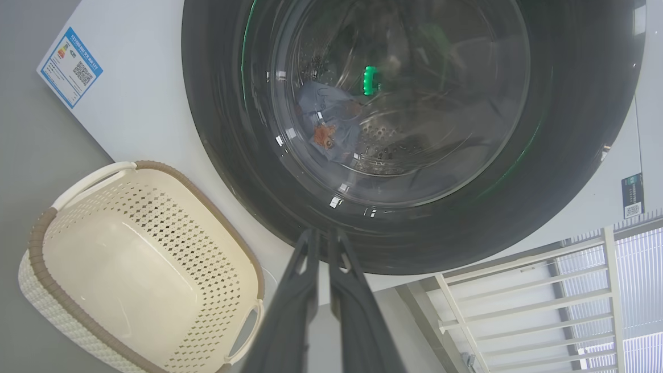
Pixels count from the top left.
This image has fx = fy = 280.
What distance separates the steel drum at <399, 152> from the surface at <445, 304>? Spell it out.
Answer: One hundred seventy-two centimetres.
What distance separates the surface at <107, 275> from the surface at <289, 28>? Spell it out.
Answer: Forty-five centimetres.
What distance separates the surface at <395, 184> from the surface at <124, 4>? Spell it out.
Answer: Forty-three centimetres.
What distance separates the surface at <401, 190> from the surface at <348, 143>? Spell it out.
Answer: Thirteen centimetres.
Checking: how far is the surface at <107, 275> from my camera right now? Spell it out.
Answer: Forty-one centimetres.
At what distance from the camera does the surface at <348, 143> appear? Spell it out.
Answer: Forty-eight centimetres.
